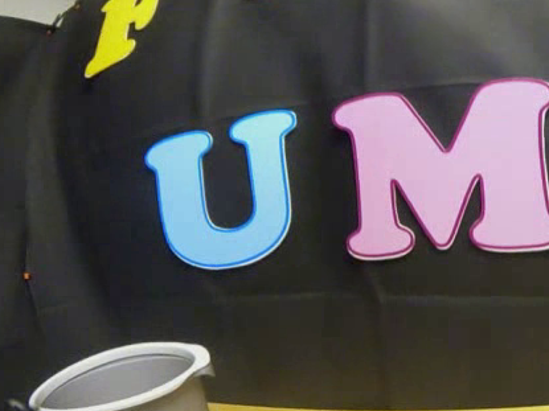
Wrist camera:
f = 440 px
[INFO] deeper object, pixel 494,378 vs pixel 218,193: pixel 218,193
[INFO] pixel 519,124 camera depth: 571 millimetres
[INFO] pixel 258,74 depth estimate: 775 millimetres
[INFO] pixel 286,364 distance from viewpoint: 767 millimetres
